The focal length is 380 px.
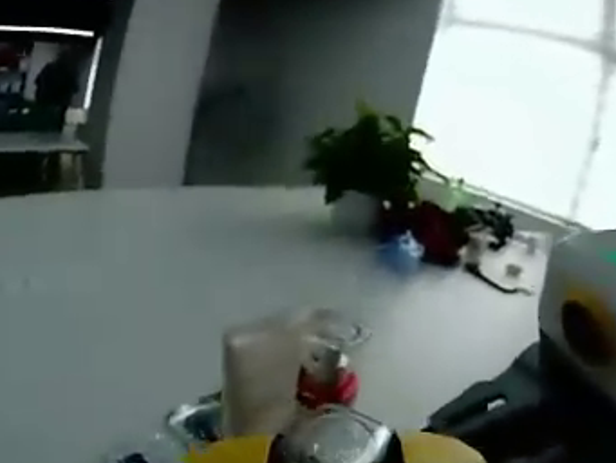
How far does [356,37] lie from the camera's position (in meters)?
2.54

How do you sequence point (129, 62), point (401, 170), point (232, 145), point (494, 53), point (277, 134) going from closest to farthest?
point (401, 170), point (494, 53), point (129, 62), point (277, 134), point (232, 145)

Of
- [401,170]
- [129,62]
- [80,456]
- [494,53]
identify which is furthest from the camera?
[129,62]

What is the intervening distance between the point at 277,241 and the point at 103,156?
217.8 centimetres

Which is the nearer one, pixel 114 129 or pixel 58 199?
pixel 58 199

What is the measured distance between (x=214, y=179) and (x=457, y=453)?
358.0 cm

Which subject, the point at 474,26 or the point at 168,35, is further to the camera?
the point at 168,35

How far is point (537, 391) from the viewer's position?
0.13 meters

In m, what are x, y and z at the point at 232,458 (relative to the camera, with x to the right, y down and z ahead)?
(-0.021, 0.060, 0.088)

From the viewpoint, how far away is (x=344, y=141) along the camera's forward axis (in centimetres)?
103.9

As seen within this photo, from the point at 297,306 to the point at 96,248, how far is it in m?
0.39

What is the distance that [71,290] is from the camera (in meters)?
0.48

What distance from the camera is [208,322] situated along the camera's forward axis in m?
0.49

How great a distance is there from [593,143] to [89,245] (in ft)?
7.67

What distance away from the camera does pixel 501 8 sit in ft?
6.27

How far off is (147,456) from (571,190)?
2.29 m

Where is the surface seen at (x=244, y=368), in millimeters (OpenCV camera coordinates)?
(-28, 58, 157)

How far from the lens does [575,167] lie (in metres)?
1.77

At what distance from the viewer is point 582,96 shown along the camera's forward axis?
169.1 cm

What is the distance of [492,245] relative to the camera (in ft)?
4.33

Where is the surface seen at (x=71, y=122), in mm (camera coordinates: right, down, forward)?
(-2590, -1261, 3510)

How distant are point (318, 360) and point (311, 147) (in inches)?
37.15
